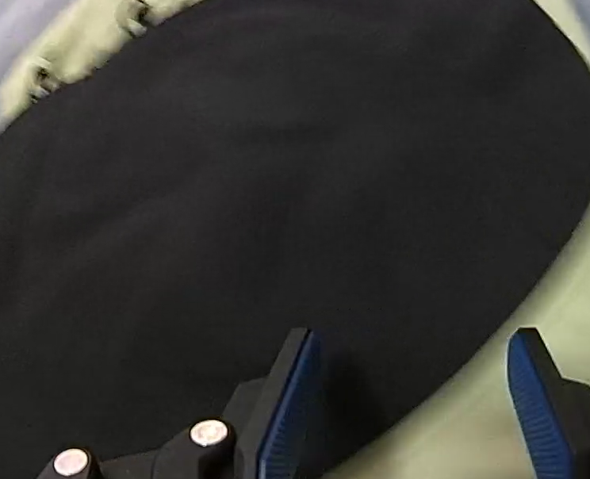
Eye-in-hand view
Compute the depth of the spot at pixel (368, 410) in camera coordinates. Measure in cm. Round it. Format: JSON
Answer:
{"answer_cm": 14}
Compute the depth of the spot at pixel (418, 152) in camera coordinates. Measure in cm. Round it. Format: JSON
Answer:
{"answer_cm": 18}
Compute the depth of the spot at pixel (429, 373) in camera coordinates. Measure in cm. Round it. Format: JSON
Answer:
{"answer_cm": 13}
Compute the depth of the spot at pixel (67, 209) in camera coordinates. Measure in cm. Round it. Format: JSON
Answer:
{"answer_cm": 26}
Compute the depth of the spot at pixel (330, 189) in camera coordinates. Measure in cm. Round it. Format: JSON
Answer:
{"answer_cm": 19}
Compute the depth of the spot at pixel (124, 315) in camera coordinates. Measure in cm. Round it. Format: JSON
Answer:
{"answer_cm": 20}
